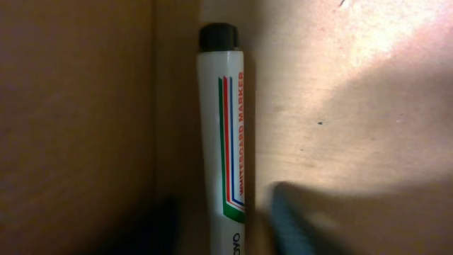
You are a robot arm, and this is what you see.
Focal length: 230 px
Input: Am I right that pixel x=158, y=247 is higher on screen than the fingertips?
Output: No.
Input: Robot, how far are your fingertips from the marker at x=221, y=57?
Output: 61 millimetres.
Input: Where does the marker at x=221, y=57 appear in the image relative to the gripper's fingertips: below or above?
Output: Above.
